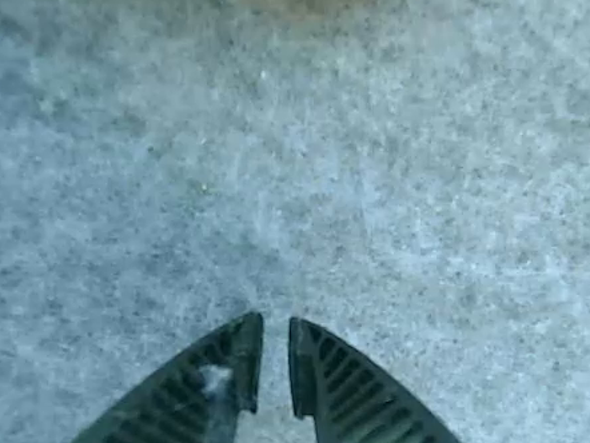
Input: Camera-to-point at 563,319 range? (Unit: centimeters) Digits only.
Output: 13.8
Input: Please tell me the depth of the point at 554,22 as seen from the camera. (Unit: centimeters) Digits only.
Output: 14.5
Input: Guess how far the point at 402,32 is from the lens. (Unit: centimeters) Digits only.
Output: 14.2
